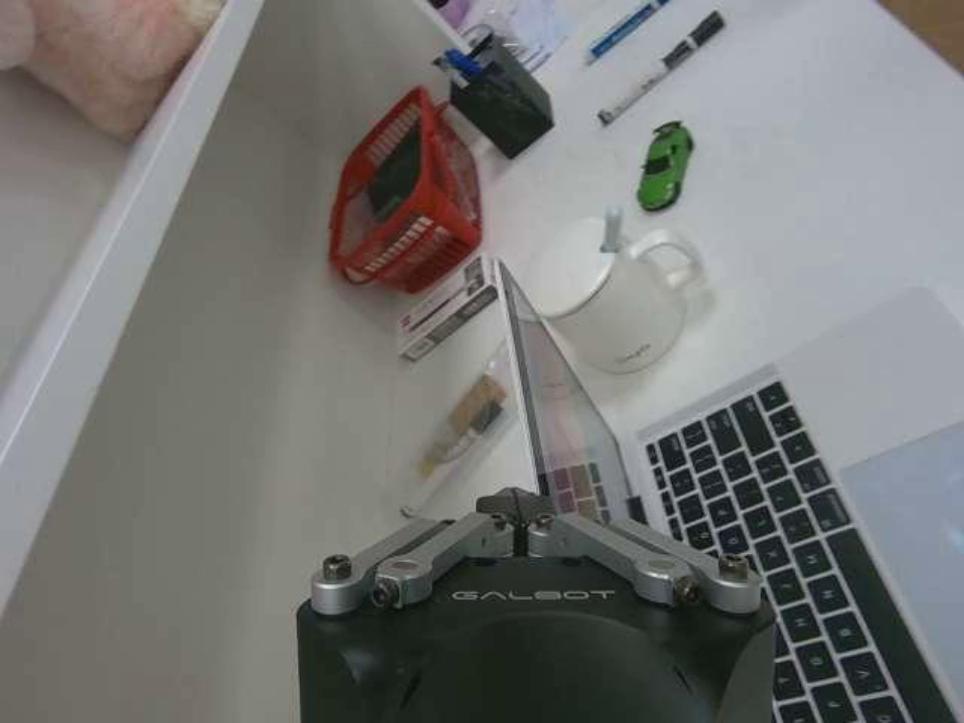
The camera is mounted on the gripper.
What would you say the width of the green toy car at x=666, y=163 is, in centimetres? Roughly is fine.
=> approximately 4 centimetres
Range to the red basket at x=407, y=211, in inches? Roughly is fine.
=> approximately 25 inches
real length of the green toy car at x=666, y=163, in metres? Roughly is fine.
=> approximately 0.09 metres
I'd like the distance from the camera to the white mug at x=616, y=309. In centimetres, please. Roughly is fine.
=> approximately 41 centimetres
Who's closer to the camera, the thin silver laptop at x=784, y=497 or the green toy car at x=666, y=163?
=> the thin silver laptop
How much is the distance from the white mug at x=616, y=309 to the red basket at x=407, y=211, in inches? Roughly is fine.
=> approximately 12 inches
